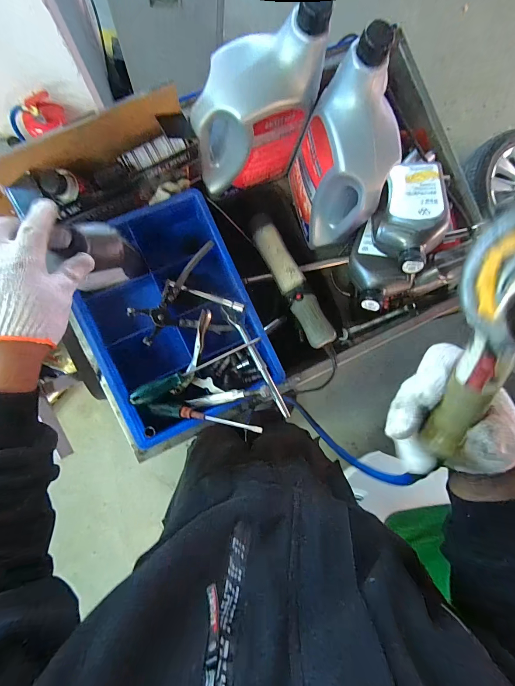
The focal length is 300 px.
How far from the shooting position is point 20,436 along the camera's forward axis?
0.304 m

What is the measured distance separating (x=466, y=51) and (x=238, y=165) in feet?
6.167

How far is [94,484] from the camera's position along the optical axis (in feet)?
4.590

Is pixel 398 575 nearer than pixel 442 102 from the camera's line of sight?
Yes

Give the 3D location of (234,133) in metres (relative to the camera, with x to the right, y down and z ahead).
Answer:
(-0.038, -0.350, 0.503)

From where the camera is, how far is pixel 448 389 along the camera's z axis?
8.56 inches

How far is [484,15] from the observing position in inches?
56.77

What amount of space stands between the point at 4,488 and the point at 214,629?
0.232 metres

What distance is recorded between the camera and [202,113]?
45.8 centimetres

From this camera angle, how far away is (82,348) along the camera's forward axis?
0.500 meters

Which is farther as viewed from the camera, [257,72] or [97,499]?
[97,499]

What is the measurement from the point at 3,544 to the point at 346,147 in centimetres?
64.6

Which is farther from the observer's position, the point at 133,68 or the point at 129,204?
the point at 133,68

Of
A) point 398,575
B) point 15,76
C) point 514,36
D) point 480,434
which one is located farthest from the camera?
point 514,36

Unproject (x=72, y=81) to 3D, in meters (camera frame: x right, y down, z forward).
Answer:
(-0.605, -0.858, 0.985)

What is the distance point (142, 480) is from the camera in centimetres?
147.9

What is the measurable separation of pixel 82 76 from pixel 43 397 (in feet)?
3.692

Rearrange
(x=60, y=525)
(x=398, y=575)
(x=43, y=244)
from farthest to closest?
(x=60, y=525)
(x=43, y=244)
(x=398, y=575)

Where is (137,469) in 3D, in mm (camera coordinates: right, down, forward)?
(-590, 623, 1479)

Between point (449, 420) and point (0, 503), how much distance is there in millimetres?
396

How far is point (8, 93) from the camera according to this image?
101.4 cm

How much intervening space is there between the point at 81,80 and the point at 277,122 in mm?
951

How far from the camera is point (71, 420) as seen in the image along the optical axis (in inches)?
54.18
